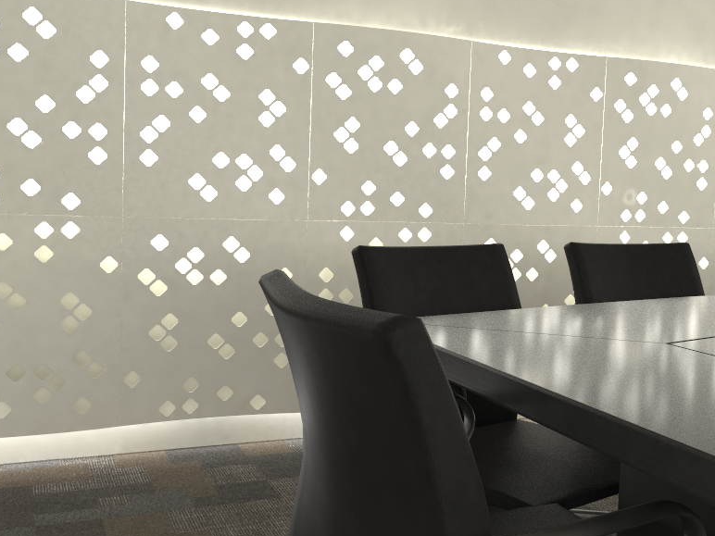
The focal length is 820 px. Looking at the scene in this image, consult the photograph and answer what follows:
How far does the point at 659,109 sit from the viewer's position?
3.24 m

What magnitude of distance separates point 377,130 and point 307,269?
1.75ft

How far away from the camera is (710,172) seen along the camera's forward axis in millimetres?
3384

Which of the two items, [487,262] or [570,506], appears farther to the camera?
[487,262]

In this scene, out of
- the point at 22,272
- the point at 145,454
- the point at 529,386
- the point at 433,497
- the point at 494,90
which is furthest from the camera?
the point at 494,90

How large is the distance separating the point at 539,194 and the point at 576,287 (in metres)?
1.13

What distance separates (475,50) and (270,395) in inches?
55.4

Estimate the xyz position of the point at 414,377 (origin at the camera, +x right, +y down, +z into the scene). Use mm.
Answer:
(49, 95, 716)

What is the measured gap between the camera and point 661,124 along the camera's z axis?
10.7 ft

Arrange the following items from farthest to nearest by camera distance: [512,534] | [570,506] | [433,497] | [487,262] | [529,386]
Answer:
1. [487,262]
2. [570,506]
3. [512,534]
4. [529,386]
5. [433,497]

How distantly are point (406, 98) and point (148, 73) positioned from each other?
0.87 meters

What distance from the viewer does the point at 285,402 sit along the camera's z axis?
278 centimetres

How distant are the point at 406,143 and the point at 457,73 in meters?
0.32

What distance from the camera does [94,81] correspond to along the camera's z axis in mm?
2490

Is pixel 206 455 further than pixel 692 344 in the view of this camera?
Yes

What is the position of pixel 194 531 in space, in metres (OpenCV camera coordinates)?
(-0.41, 0.66, 2.07)

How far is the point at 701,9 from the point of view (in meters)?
3.36

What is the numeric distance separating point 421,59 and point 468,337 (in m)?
1.82

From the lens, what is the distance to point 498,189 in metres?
2.99

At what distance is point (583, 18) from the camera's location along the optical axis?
3.14 meters

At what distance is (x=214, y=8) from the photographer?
2604 mm

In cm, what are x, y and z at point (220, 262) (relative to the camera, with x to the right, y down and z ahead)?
(-44, -2, 262)

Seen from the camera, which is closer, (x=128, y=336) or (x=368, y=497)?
(x=368, y=497)
